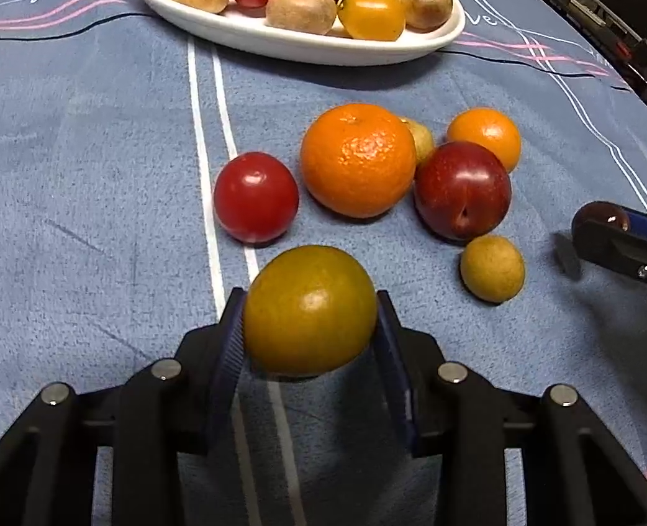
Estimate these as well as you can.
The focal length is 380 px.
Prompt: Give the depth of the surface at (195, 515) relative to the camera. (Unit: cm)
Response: 9.3 cm.

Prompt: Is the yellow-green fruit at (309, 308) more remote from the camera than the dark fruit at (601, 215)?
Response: No.

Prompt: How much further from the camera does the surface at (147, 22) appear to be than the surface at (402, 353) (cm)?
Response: 8.5 cm.

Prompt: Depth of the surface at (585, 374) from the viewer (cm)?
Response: 14.3 cm.

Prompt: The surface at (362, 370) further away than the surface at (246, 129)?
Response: No.

